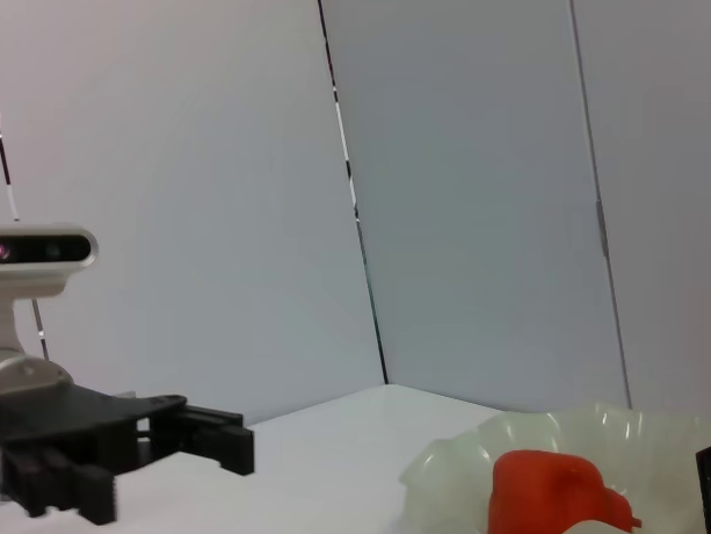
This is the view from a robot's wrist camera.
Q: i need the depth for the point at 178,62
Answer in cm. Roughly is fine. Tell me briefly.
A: In camera coordinates, the point at 178,62 has a depth of 85 cm.
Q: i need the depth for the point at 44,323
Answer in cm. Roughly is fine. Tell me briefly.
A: In camera coordinates, the point at 44,323 has a depth of 79 cm.
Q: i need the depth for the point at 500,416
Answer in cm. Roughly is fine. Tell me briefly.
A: In camera coordinates, the point at 500,416 has a depth of 55 cm.
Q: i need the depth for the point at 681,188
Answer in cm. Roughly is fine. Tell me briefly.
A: In camera coordinates, the point at 681,188 has a depth of 53 cm.
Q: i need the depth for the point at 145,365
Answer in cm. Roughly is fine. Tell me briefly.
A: In camera coordinates, the point at 145,365 has a depth of 84 cm.
